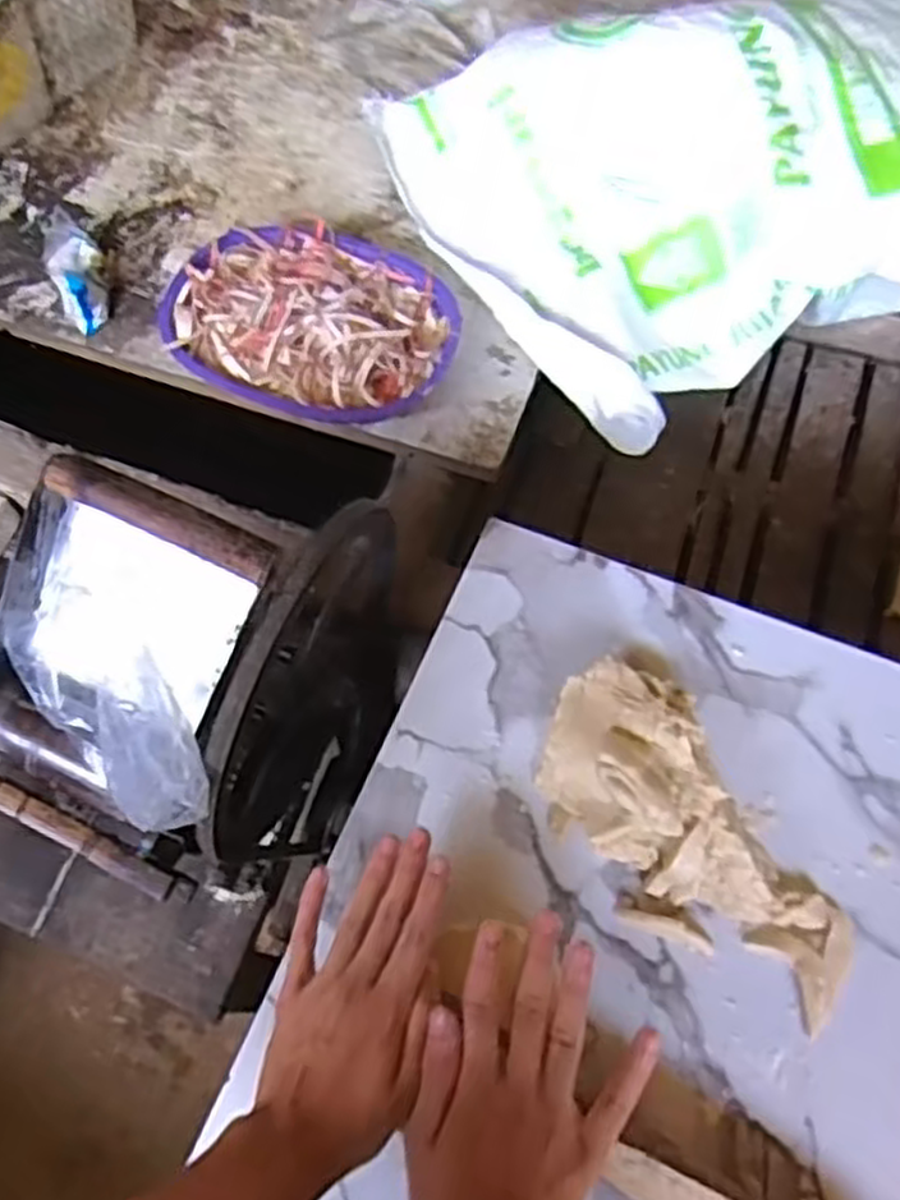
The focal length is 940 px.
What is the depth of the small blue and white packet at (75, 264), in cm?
104.7
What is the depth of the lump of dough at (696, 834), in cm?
56.4
